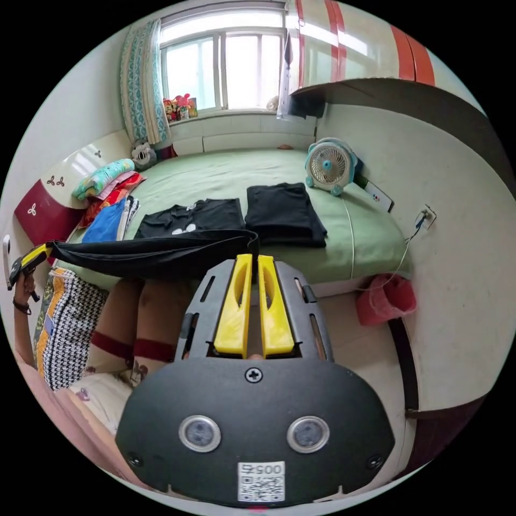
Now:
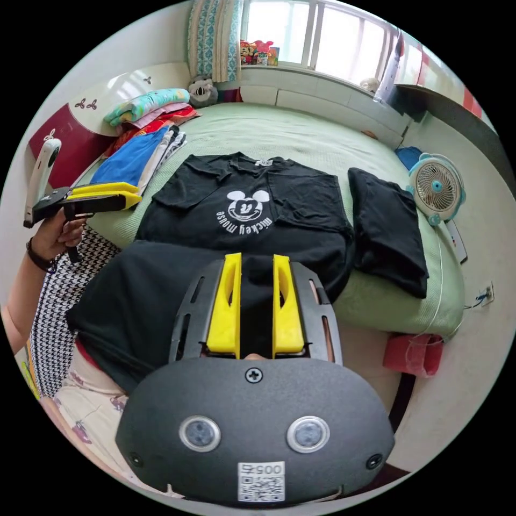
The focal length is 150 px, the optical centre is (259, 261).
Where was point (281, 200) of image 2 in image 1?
[202, 226]
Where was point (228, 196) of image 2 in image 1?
[173, 234]
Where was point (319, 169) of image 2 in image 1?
[227, 197]
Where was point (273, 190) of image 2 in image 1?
[198, 221]
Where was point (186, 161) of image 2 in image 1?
[143, 220]
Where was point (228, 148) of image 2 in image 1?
[169, 204]
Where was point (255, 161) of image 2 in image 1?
[186, 207]
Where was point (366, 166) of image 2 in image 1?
[270, 179]
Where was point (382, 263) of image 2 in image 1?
[265, 236]
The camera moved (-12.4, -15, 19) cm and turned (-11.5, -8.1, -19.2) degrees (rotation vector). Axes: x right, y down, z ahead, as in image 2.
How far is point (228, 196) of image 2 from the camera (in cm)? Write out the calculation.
In image 1: (173, 234)
Lens distortion: too large to triangulate
Depth by eye ≈ 34.4 cm
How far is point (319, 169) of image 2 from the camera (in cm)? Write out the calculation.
In image 1: (227, 197)
Lens distortion: too large to triangulate
Depth by eye ≈ 41.5 cm
